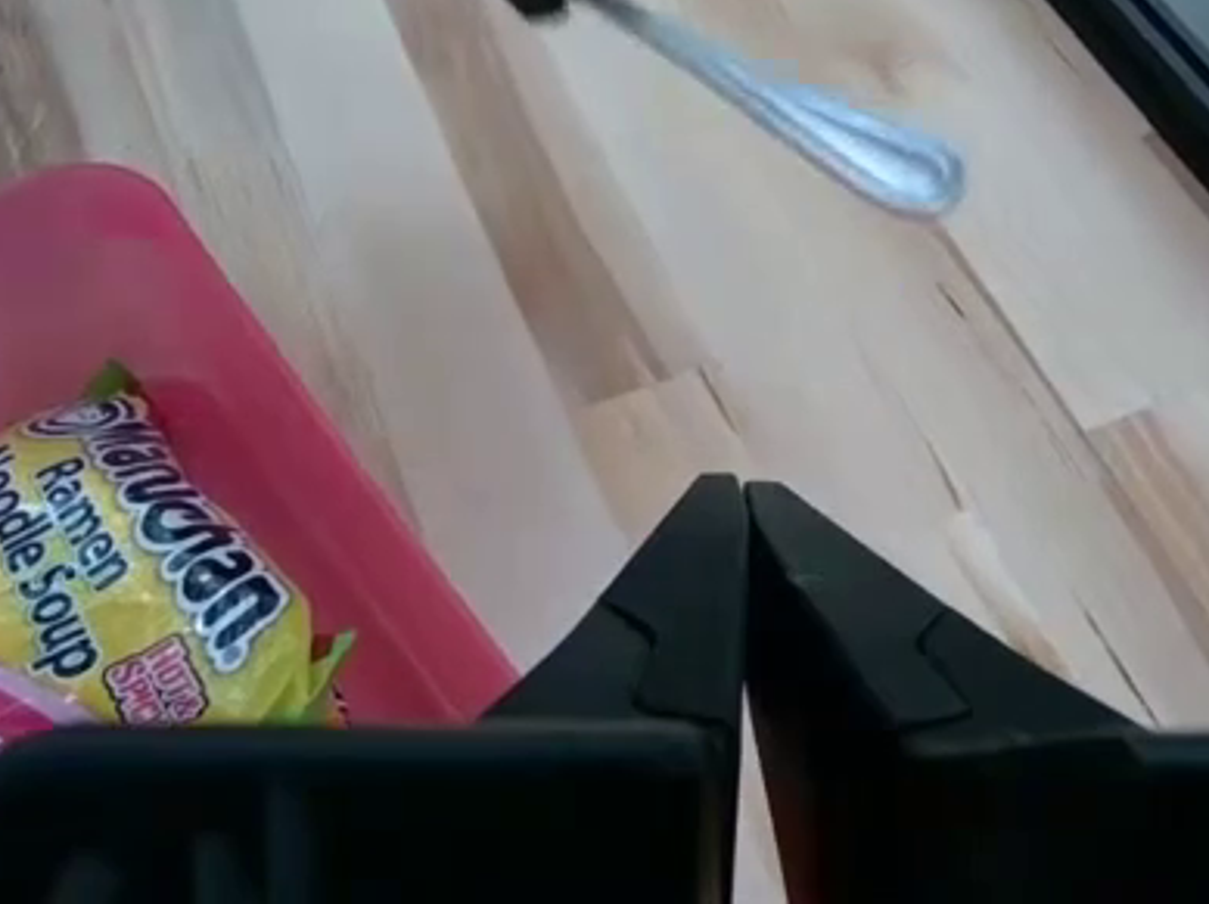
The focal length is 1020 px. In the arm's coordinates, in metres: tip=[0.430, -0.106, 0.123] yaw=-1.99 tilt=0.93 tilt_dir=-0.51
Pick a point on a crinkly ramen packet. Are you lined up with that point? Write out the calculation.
Crinkly ramen packet: pixel (17, 591)
Going straight down, the gripper lands at: (629, 761)
Offset right in the picture: about -0.109 m
Offset up in the picture: about 0.013 m
Picture right, in the arm's axes = (cos(yaw), sin(yaw)) = (cos(-1.99), sin(-1.99)) = (-0.407, -0.913)
Picture up, in the arm's axes = (-sin(yaw), cos(yaw)) = (0.913, -0.407)
Move = offset right * picture right + offset up * picture up = -0.109 * (-0.407, -0.913) + 0.013 * (0.913, -0.407) = (0.056, 0.094) m
New position = tip + move = (0.430, -0.106) + (0.056, 0.094) = (0.486, -0.012) m
Length of the move = sqrt(0.056^2 + 0.094^2) = 0.109 m
Lined up (within 0.02 m)? 0.109 >= 0.02, so no
